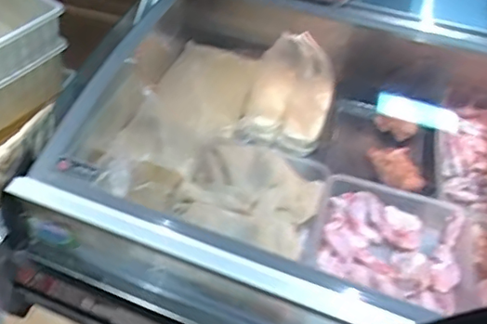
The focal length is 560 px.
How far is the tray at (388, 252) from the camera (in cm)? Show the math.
Edge pixels: (314, 220), (473, 270)
Real size ≈ 32.9 cm
Apparent size = √((473 - 314)² + (270 - 220)²) = 167 px
Depth = focal length · real size / apparent size = 560 · 32.9 / 167 = 110.3 cm
